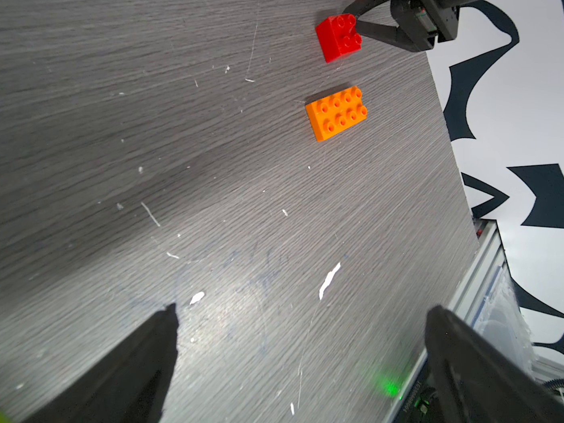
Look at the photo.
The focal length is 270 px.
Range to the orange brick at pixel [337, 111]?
About 24.1 centimeters.
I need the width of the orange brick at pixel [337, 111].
About 3.1 centimeters.
